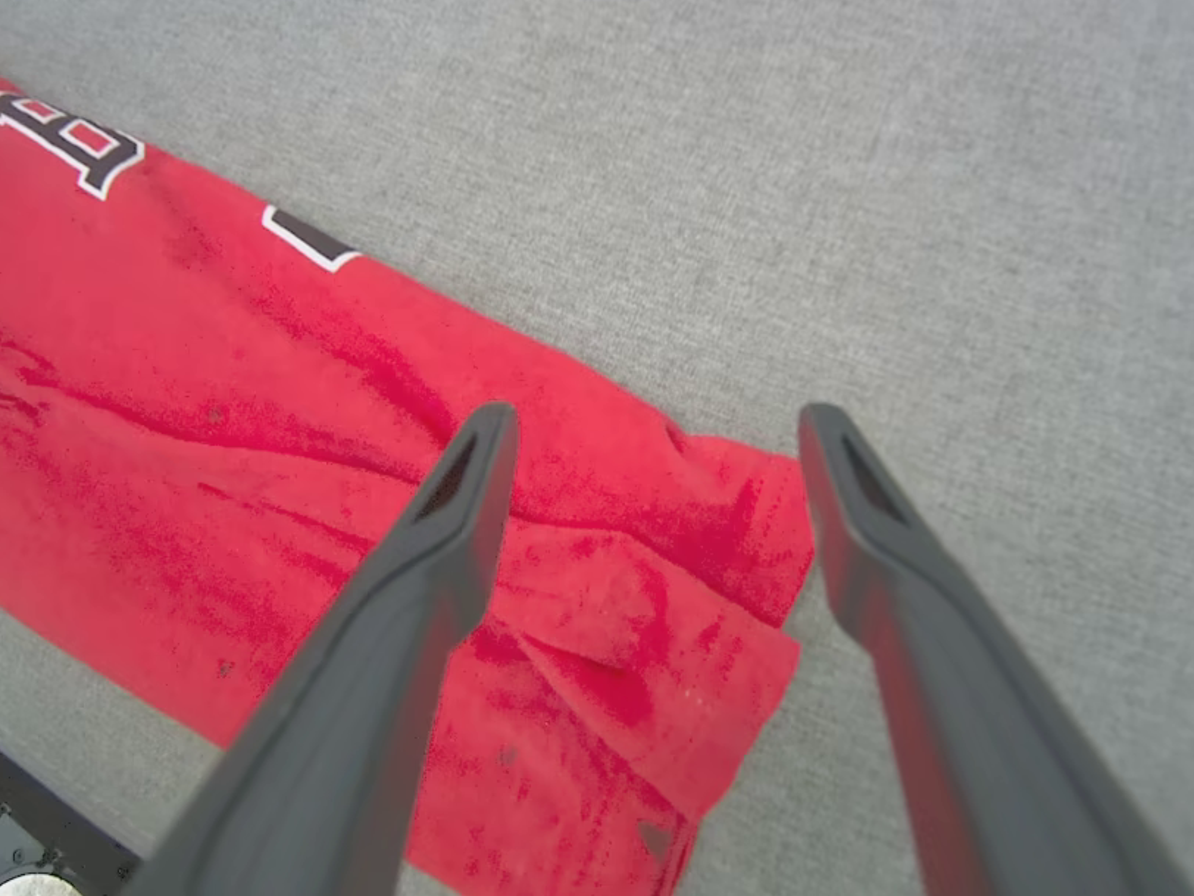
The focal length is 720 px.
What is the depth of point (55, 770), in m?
0.186
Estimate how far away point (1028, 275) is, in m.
0.192
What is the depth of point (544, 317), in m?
0.202
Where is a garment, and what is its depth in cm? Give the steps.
Position in the image: (143, 395)
Edges: (98, 668), (332, 240)
Size in pixels = sqrt((332 - 98)^2 + (668 - 240)^2) = 488 px
Real size: about 13.0 cm
Depth = focal length * real size / size in pixels = 720 * 13.0 / 488 = 19.2 cm
